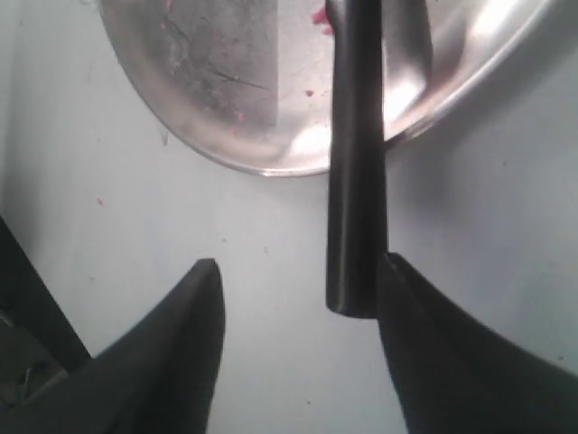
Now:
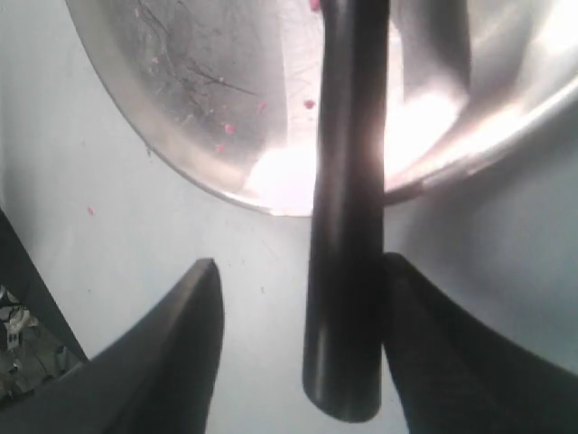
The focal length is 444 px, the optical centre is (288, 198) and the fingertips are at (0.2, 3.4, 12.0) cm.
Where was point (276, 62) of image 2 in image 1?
[283, 63]
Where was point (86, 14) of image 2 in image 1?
[119, 26]
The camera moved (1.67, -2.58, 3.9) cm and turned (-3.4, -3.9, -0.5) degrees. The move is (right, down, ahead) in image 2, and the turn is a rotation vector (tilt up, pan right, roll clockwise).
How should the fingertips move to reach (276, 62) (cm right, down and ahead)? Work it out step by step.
Same point in image 1: (283, 63)
Lens distortion: small
Without the rotation = (283, 63) rotated by (3.4, 3.9, 0.5) degrees = (315, 33)
Parallax in x = 315 - 276 = 39 px
Pixels from centre = 315 - 288 = 27 px
Depth = (focal length × move right - pixels from centre × move ahead) / parallax = (444 × 1.67 - 27 × 3.9) / 39 = (741.48 - 105.3) / 39 = 636.18 / 39 = 16.3 cm
Right of the camera = (x - centre x) × depth / focal length = (276 - 288) × 16.3 / 444 = -0.4 cm
Down from the camera = (y - centre y) × depth / focal length = (62 - 198) × 16.3 / 444 = -5.0 cm
From the fingertips = (right, down, depth) - fingertips = (-0.4, -5.0, 16.3) - (0.2, 3.4, 12.0) = (-0.6, -8.4, 4.3) cm
Is that point where the fingertips would close? no
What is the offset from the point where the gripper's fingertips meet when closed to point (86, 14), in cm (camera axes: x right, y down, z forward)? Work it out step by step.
Same point in image 1: (119, 26)
Lens distortion: small
Without the rotation = (119, 26) rotated by (3.4, 3.9, 0.5) degrees = (151, -2)
Parallax in x = 151 - 86 = 65 px
Pixels from centre = 151 - 288 = -137 px
Depth = (focal length × move right - pixels from centre × move ahead) / parallax = (444 × 1.67 - (-137) × 3.9) / 65 = (741.48 - (-534.3)) / 65 = 1275.78 / 65 = 19.6 cm
Right of the camera ≈ -8.8 cm
Down from the camera ≈ -8.0 cm
From the fingertips = (right, down, depth) - fingertips = (-8.8, -8.0, 19.6) - (0.2, 3.4, 12.0) = (-9.0, -11.4, 7.6) cm
Is that point where the fingertips would close? no
